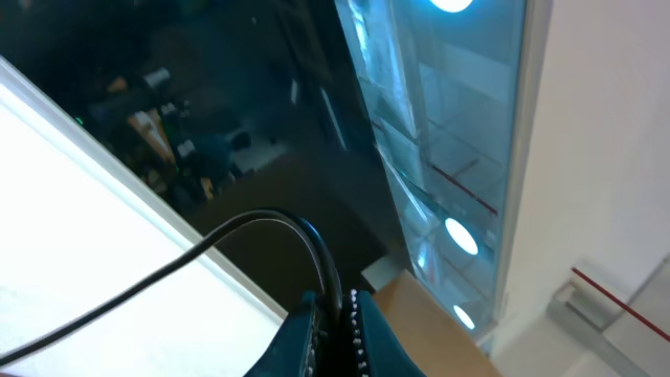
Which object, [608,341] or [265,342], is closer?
[265,342]

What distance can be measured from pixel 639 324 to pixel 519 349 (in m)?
0.927

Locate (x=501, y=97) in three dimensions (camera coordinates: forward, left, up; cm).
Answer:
(106.4, -51.7, 28.6)

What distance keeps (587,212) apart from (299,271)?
171.1 centimetres

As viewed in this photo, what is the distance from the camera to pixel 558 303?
3.110m

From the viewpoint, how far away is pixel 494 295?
2.062 m

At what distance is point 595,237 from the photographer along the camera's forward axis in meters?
2.281

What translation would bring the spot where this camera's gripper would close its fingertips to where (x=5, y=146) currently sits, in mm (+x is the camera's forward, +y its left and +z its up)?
(316, 404, 86)

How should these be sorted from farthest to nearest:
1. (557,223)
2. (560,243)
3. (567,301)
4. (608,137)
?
1. (567,301)
2. (560,243)
3. (557,223)
4. (608,137)

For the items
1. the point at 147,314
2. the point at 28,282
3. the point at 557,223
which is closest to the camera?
the point at 28,282

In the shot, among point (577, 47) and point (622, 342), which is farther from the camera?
point (622, 342)

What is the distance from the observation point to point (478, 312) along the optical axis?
8.452 feet

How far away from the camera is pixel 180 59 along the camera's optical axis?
574 mm

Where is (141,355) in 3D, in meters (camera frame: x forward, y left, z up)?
(0.731, 0.425, -0.362)

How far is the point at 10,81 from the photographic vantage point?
15.40 inches

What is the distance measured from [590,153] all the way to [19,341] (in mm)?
1801

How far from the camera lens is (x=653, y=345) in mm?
2568

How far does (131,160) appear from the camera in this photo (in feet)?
2.005

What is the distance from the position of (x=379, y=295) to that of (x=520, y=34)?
2.789ft

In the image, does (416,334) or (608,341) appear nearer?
(416,334)

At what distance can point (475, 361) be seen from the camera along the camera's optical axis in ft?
2.996

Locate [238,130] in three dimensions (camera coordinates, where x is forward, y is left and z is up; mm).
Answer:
(696, 203, 120)

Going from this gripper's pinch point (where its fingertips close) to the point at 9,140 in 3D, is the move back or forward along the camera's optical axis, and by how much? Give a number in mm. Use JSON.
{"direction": "forward", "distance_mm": 315}

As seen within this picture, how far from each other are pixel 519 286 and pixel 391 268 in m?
1.268

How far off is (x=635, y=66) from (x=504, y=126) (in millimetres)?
503

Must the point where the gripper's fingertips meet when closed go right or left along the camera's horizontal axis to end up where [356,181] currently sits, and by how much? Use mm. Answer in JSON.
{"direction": "right", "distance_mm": 53}

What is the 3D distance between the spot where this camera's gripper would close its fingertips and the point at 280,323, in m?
0.924
